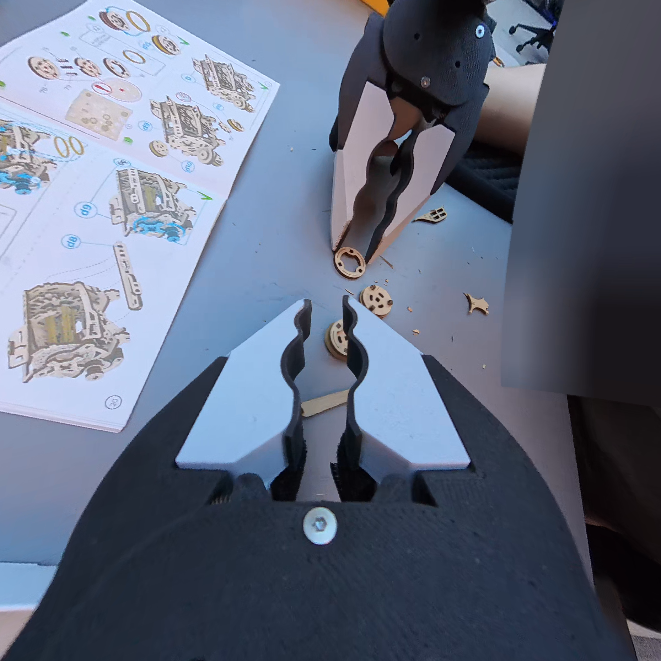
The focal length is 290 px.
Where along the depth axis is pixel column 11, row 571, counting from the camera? roughly 10.1 centimeters
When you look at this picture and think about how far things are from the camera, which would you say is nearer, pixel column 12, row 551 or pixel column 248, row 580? pixel column 248, row 580
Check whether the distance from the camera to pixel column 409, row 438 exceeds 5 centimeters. yes
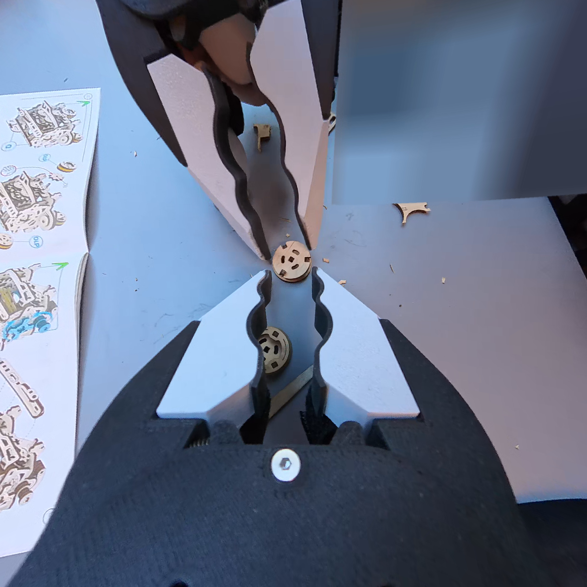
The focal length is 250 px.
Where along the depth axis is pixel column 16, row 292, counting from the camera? roughly 14.6 centimeters
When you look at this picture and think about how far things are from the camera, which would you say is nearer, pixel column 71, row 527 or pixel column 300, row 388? pixel column 71, row 527
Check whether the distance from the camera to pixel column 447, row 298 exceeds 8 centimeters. yes
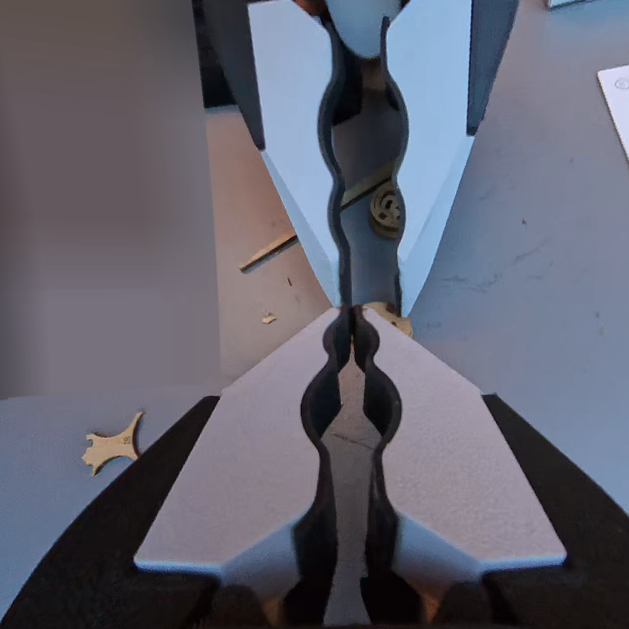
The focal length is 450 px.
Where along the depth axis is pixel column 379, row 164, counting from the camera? roughly 21.7 centimeters
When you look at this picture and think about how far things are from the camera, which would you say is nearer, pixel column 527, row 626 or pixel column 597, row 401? pixel column 527, row 626
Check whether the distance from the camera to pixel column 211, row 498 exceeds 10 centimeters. no
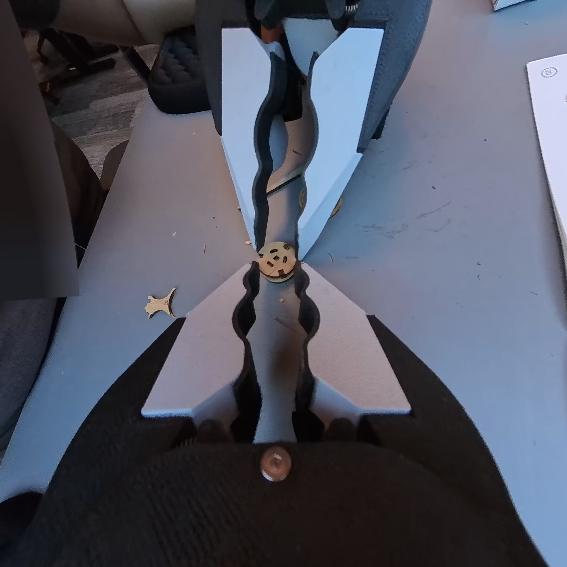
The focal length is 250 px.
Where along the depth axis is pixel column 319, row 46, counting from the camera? roughly 12.0 centimeters
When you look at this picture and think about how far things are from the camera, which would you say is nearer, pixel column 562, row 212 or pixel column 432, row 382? pixel column 432, row 382
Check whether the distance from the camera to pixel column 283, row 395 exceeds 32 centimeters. no
